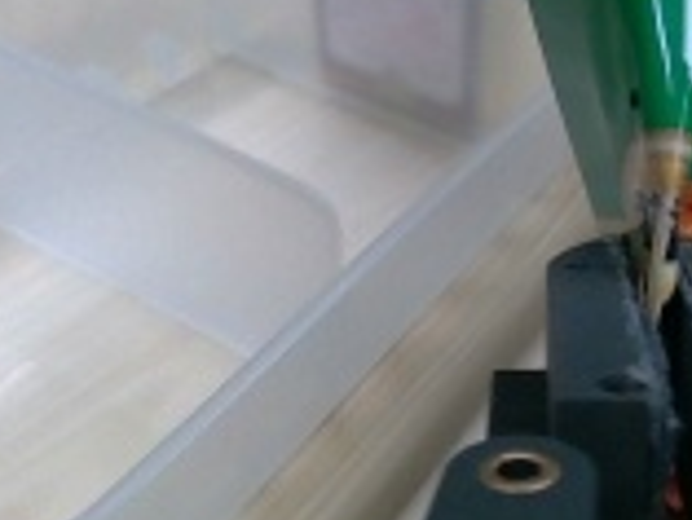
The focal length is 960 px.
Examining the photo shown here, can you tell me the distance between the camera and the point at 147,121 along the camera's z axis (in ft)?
0.674

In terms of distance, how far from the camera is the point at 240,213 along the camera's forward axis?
0.202 meters

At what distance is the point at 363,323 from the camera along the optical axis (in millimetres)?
210

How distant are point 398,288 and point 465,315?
4.0cm

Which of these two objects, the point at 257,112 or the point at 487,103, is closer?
the point at 487,103

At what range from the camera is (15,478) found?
0.221 m

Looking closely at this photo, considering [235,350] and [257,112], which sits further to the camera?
[257,112]

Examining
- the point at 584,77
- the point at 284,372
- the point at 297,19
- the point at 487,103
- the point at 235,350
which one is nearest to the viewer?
the point at 584,77

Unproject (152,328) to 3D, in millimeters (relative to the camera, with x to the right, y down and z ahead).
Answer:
(-45, 17, 249)

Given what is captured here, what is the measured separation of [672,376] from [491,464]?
28 mm

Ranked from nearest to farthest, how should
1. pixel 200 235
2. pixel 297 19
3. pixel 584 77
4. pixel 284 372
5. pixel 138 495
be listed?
pixel 584 77 → pixel 138 495 → pixel 284 372 → pixel 200 235 → pixel 297 19

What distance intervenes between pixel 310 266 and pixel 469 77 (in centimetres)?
10.5

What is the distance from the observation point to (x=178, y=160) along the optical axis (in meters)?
0.206

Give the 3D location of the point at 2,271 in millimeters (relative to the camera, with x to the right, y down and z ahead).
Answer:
(-84, 3, 266)

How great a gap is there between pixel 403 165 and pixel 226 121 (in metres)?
0.058

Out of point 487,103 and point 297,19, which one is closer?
point 487,103

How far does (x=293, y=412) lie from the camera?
203 millimetres

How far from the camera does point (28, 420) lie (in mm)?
232

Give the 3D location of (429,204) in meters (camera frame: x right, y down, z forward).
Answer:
(0.018, -0.012, 0.204)

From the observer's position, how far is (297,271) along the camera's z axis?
204 mm

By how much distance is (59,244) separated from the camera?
0.264 metres

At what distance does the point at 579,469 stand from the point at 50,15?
254mm
